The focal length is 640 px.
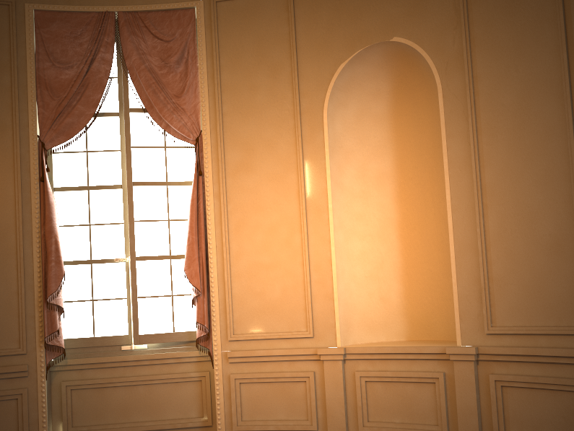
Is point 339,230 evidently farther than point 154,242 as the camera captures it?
No

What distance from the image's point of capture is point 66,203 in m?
5.41

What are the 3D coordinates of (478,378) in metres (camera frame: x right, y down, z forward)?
(1.28, 1.09, 4.20)

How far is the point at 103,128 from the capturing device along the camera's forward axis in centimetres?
551

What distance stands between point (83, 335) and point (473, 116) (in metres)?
3.50

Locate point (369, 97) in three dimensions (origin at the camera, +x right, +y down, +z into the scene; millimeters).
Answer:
(665, -951, 5225)

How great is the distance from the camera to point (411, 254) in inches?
199

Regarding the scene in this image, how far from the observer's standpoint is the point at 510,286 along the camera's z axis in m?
4.08

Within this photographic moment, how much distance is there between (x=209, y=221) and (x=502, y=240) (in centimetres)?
230

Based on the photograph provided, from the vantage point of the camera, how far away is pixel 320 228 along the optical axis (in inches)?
195

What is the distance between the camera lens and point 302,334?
16.1 feet

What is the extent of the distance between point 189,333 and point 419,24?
299cm

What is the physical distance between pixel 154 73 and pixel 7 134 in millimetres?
1252

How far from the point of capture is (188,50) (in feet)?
17.7

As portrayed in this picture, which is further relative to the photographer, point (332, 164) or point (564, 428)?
point (332, 164)

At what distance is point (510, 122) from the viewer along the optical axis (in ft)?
13.6

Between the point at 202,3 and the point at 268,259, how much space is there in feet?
7.21

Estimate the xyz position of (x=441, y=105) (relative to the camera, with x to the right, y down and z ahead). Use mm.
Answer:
(1080, -769, 4512)

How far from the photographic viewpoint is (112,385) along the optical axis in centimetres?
522

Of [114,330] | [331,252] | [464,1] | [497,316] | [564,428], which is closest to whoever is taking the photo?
[564,428]

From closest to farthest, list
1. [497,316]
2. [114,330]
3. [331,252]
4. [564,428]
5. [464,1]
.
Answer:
[564,428], [497,316], [464,1], [331,252], [114,330]

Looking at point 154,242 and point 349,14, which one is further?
point 154,242

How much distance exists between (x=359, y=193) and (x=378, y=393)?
157 cm
